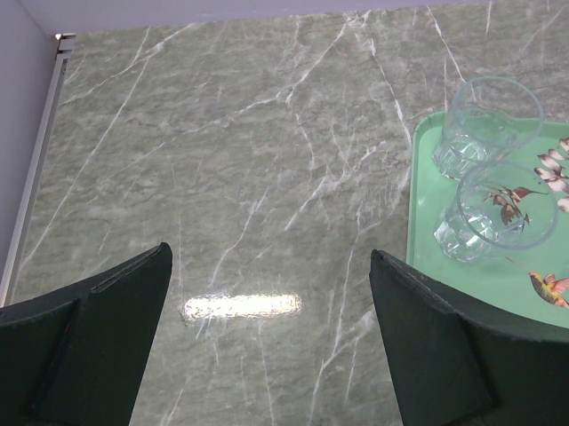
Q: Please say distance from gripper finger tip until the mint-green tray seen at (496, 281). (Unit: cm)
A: The mint-green tray seen at (496, 281) is 31.4 centimeters away.
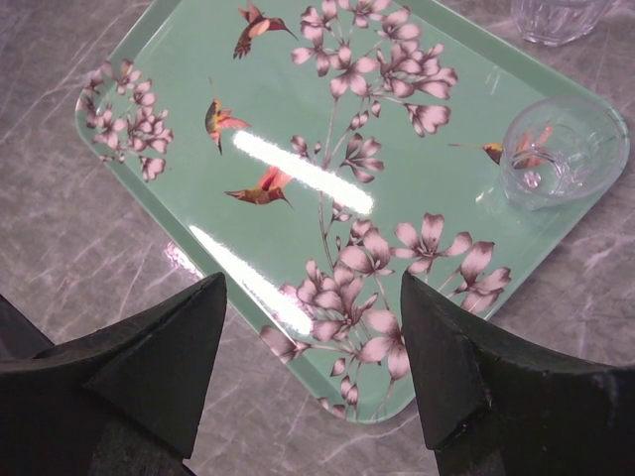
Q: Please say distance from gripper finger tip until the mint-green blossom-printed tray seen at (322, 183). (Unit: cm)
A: The mint-green blossom-printed tray seen at (322, 183) is 20.2 centimeters away.
